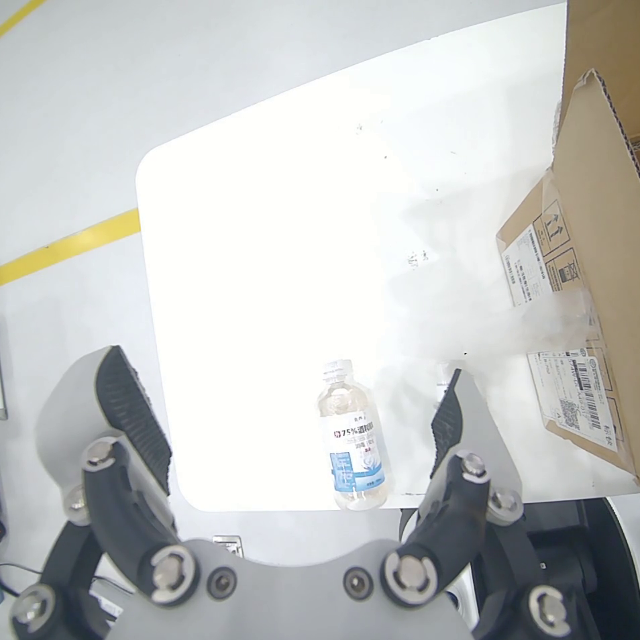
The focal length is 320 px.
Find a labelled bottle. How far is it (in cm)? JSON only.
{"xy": [351, 436], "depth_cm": 37.0}
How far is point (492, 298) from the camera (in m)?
0.38
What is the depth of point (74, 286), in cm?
139.4
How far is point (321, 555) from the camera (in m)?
1.06
